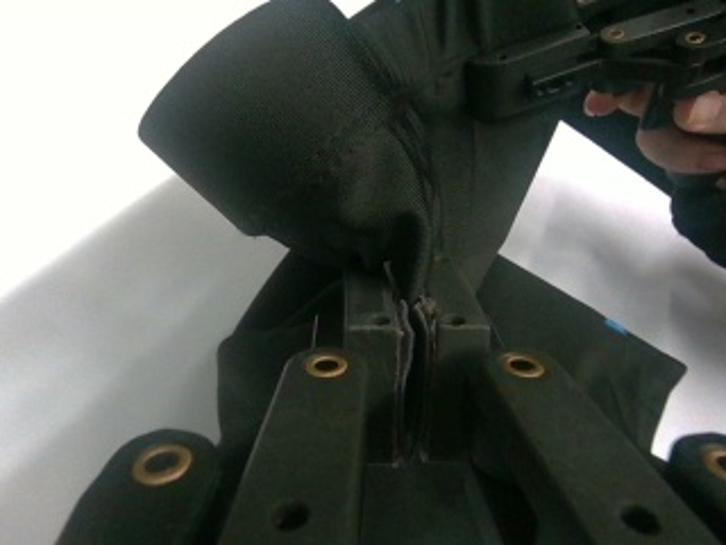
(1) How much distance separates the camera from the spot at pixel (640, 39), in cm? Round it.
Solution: 16cm.
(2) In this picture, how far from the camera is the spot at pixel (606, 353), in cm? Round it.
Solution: 26cm.
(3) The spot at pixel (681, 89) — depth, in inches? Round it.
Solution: 7in.
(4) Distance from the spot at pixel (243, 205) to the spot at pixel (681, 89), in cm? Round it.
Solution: 16cm.
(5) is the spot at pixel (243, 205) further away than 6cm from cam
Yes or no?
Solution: Yes.
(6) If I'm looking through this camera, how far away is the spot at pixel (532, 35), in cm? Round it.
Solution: 17cm.
